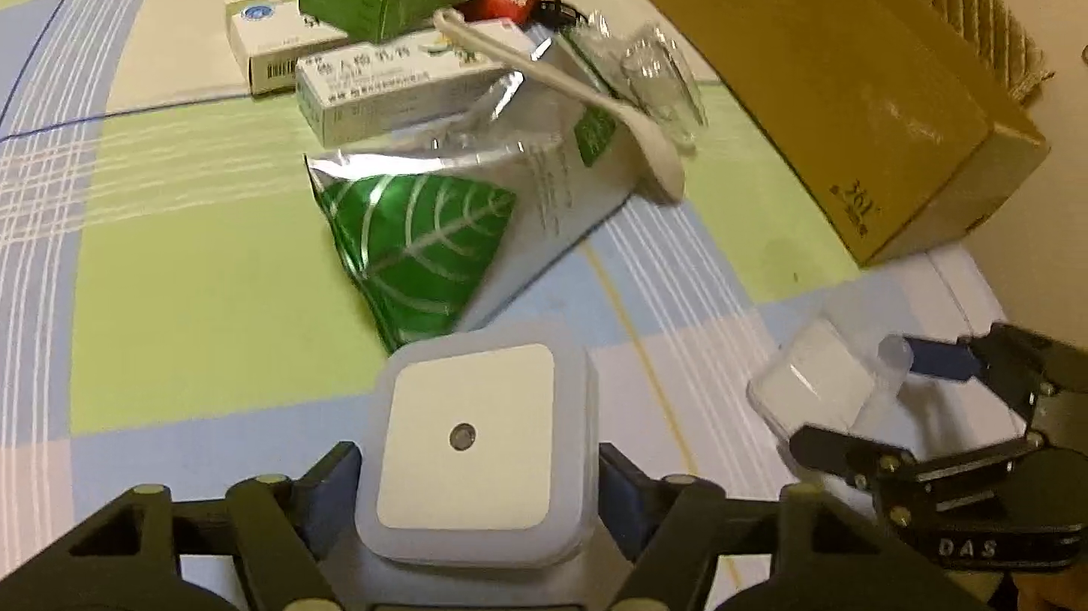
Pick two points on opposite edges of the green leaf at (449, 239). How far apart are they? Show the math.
True size ≈ 5.9 cm
Endpoints: (348, 271), (508, 222)
Apparent size = √((508 − 348)² + (271 − 222)²) = 167 px
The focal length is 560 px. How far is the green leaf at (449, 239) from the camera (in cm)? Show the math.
Depth = focal length × true size / apparent size = 560 × 5.9 / 167 = 19.8 cm
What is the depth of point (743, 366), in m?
0.229
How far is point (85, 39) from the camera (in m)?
0.254
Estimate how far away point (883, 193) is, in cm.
25.8
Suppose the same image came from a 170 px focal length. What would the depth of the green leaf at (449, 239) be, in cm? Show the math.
Depth = focal length × true size / apparent size = 170 × 5.9 / 167 = 6.0 cm
